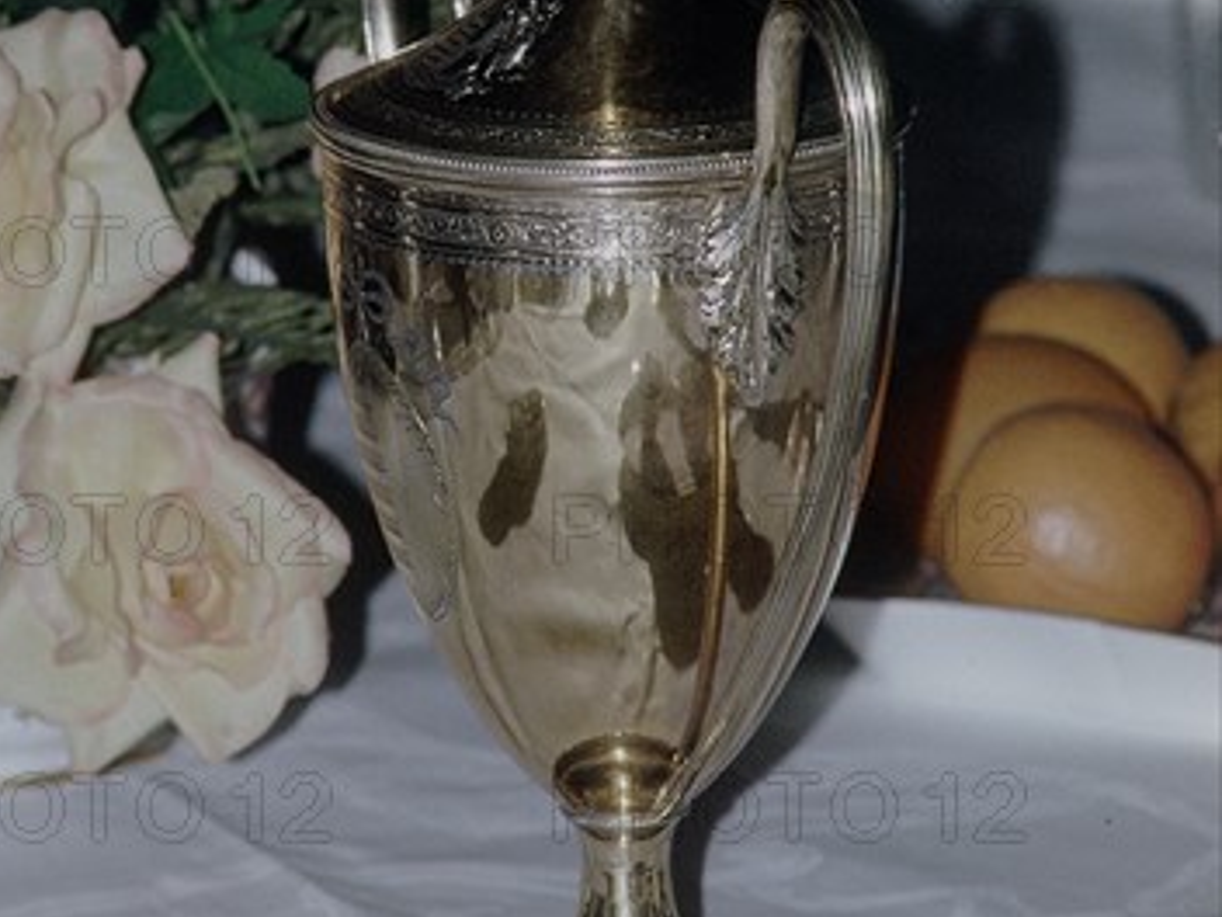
the orange fruit at (970, 415) end-to-end length (m) = 0.07
the gilded urn at (609, 404) distance to camera (m) = 1.19
